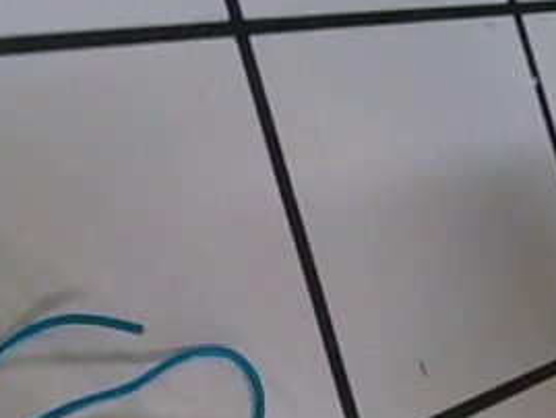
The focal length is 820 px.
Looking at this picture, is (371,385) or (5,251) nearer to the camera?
(5,251)

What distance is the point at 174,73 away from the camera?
175 millimetres

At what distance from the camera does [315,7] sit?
0.203 meters

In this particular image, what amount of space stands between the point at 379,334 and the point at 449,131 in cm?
6.1

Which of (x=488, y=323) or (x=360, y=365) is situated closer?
(x=360, y=365)

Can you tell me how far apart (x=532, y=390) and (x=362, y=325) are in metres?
0.058

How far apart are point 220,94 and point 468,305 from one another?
0.083 m

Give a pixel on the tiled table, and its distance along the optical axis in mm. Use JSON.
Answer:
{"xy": [29, 172], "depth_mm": 151}

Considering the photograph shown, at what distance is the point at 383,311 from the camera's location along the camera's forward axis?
0.633 ft

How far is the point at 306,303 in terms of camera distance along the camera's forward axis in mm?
181

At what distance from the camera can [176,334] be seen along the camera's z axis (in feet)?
0.527

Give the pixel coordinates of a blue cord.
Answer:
(259, 398)

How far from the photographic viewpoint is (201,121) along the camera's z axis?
17.7 cm

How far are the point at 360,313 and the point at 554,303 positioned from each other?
6.9 centimetres

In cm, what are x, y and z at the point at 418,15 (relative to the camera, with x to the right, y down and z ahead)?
(3.7, -5.0, 22.4)

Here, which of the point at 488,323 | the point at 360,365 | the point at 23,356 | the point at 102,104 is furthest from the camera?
the point at 488,323

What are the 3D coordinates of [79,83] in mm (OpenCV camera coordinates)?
(-39, -25, 162)

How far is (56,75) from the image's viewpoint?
0.159 m

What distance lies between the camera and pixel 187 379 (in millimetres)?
160
